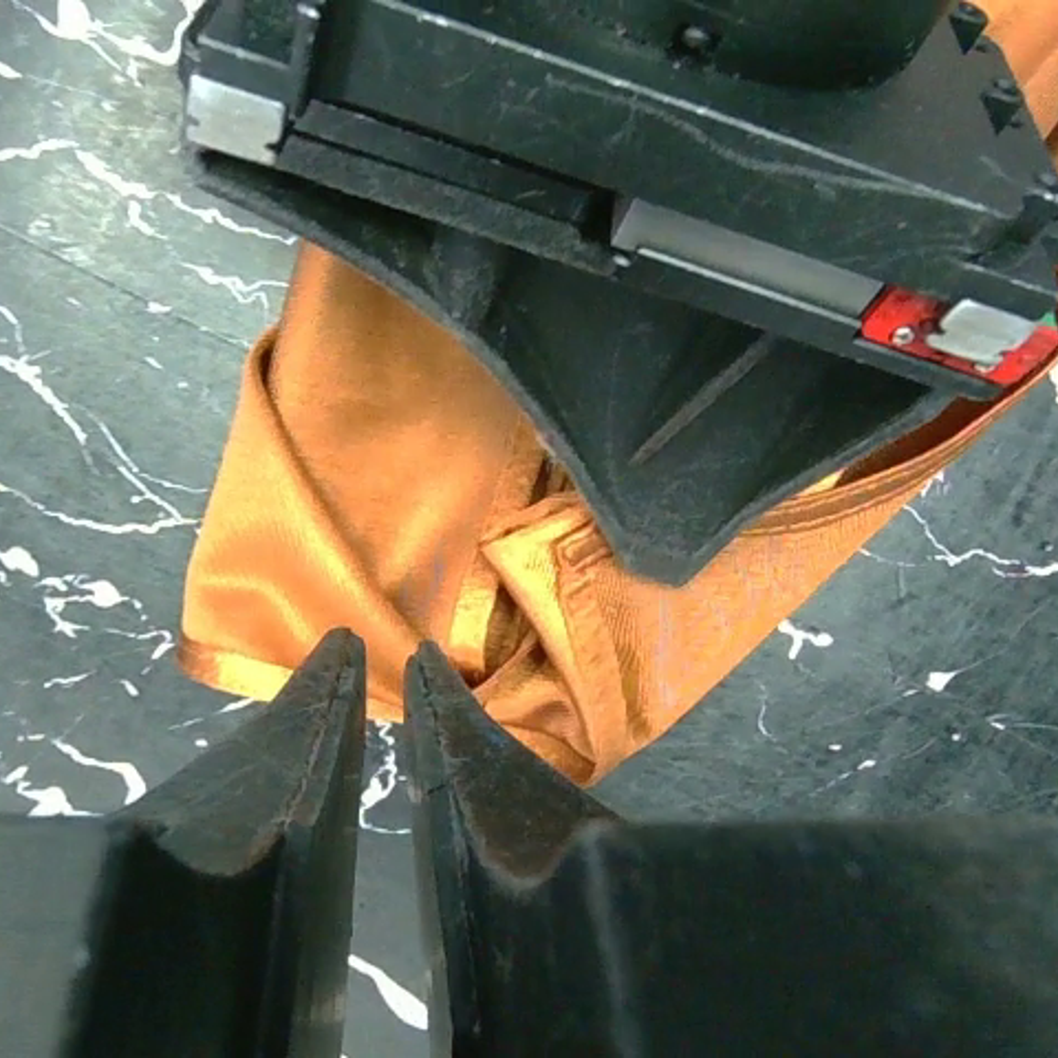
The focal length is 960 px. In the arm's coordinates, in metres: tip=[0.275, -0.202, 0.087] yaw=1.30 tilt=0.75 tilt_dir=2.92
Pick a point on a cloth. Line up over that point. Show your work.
Cloth: pixel (395, 527)
Spot straight below the gripper: (395, 586)
Offset right in the picture ≈ 0.000 m
Offset up in the picture ≈ 0.012 m
Picture right, in the arm's axes = (cos(yaw), sin(yaw)) = (cos(1.30), sin(1.30)) = (0.267, 0.964)
Picture up, in the arm's axes = (-sin(yaw), cos(yaw)) = (-0.964, 0.267)
Move = offset right × picture right + offset up × picture up = 0.000 × (0.267, 0.964) + 0.012 × (-0.964, 0.267) = (-0.012, 0.003) m
New position = tip + move = (0.275, -0.202) + (-0.012, 0.003) = (0.263, -0.199) m
Length of the move = √((-0.012)² + 0.003²) = 0.012 m
Lined up before moving (within 0.02 m)? 0.012 < 0.02, so yes
